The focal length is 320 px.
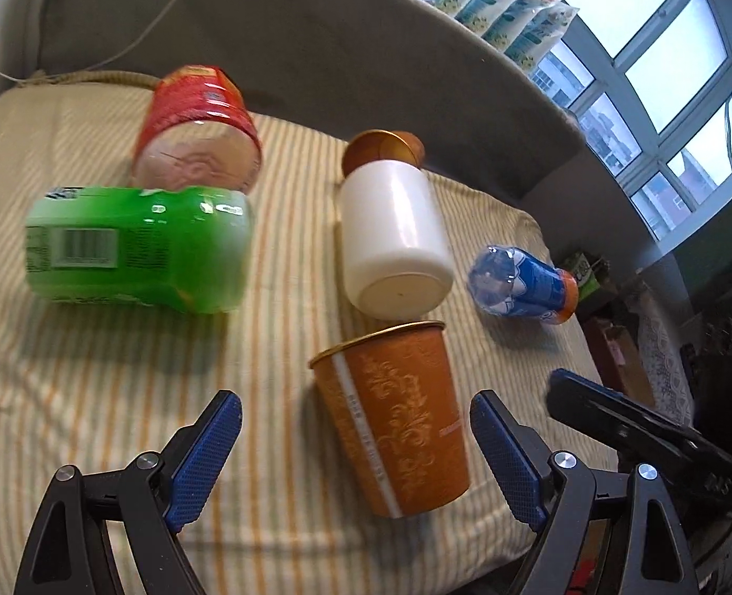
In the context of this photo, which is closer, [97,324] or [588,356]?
[97,324]

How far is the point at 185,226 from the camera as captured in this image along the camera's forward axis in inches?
4.74

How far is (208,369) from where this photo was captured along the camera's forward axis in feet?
0.495

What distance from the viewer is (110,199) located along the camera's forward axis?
11.0cm

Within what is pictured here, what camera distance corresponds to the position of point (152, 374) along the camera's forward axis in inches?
5.27

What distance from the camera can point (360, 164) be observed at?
277 mm

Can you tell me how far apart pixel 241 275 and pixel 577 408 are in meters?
0.155

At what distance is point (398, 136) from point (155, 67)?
303mm

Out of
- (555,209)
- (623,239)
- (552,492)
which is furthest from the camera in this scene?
(623,239)

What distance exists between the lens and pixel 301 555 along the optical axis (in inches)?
4.68

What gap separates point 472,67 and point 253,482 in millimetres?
471

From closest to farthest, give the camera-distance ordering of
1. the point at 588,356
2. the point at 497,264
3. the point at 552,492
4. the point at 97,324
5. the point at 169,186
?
the point at 552,492, the point at 97,324, the point at 169,186, the point at 497,264, the point at 588,356

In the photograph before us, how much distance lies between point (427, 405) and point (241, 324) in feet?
0.363

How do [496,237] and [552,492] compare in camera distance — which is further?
[496,237]

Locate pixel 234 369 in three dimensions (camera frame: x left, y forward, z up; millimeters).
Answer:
(69, 159, -38)

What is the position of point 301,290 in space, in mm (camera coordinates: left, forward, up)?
(42, 207, 4)

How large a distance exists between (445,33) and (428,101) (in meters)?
0.101

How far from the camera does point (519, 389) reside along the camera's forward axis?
26.0 centimetres

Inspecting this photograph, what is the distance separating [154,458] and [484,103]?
488mm

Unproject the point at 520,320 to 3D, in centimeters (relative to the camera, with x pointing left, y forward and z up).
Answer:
(-16.4, 31.7, -2.3)

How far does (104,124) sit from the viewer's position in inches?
7.50

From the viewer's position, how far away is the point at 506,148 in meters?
0.438
